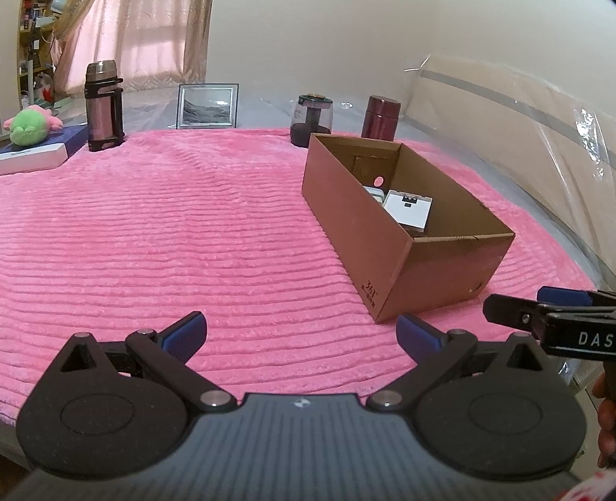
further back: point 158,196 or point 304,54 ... point 304,54
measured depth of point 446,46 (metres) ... 1.28
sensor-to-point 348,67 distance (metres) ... 1.42
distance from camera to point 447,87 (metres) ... 1.30
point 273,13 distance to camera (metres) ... 1.14
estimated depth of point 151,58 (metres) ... 1.63
